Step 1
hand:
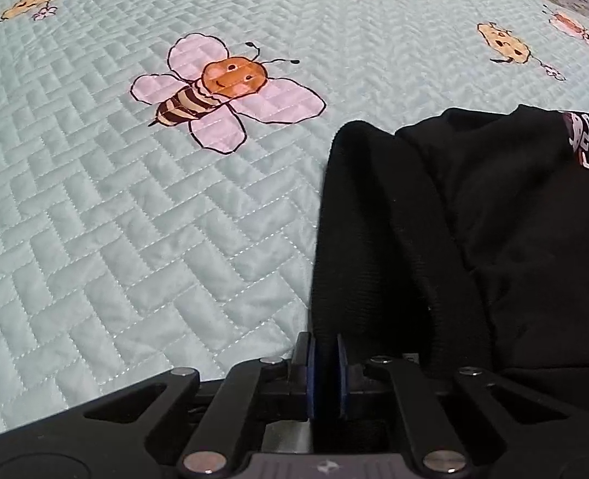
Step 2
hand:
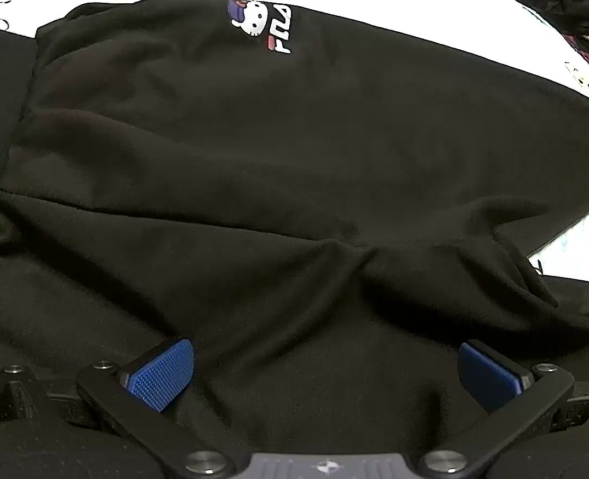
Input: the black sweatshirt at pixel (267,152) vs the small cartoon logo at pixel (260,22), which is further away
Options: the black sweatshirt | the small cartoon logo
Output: the small cartoon logo
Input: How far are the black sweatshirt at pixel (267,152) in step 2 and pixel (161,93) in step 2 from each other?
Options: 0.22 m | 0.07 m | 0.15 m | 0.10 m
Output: 0.07 m
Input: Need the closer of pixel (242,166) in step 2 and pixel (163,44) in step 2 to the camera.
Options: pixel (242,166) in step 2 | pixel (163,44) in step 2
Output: pixel (242,166) in step 2
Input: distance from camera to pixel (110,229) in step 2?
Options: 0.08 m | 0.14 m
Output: 0.14 m
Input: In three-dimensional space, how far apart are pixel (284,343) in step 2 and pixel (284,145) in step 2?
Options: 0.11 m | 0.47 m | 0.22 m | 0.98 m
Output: 0.11 m
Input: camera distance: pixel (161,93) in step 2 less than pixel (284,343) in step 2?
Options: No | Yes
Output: No
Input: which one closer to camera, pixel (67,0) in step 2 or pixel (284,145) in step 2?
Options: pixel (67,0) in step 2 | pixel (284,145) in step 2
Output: pixel (284,145) in step 2
